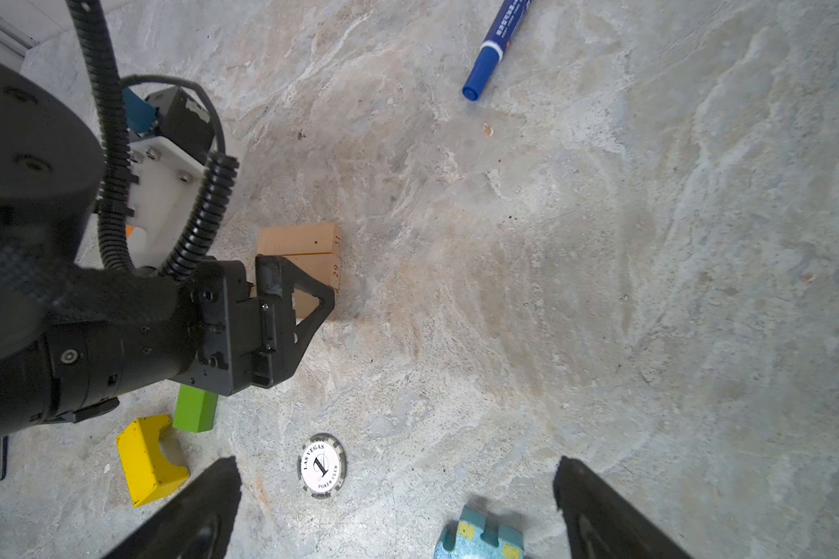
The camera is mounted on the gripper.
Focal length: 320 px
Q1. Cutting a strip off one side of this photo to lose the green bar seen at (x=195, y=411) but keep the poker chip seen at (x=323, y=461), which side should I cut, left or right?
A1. Left.

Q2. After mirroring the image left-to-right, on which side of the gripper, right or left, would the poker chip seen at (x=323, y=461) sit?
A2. Right.

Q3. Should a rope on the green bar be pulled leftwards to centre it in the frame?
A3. No.

